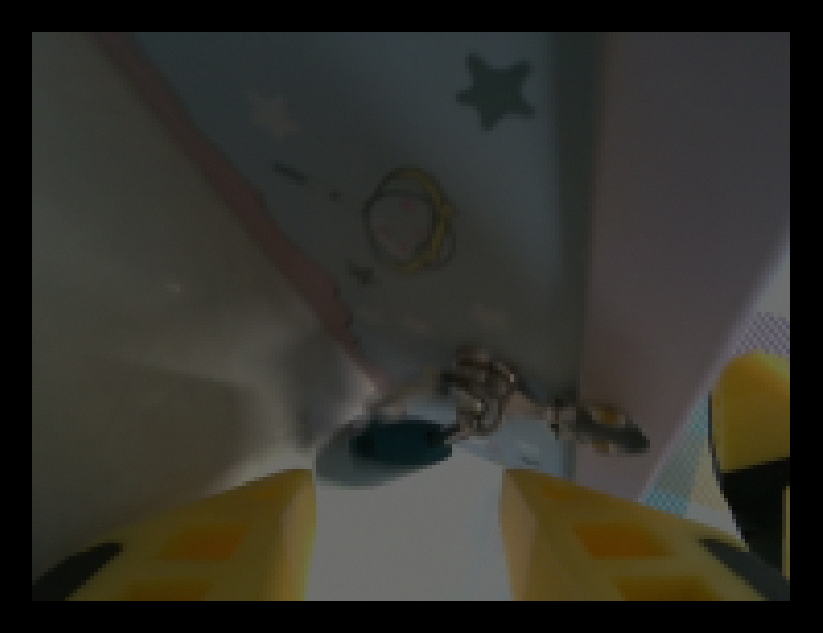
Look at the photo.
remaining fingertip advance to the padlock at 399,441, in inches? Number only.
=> 0.6
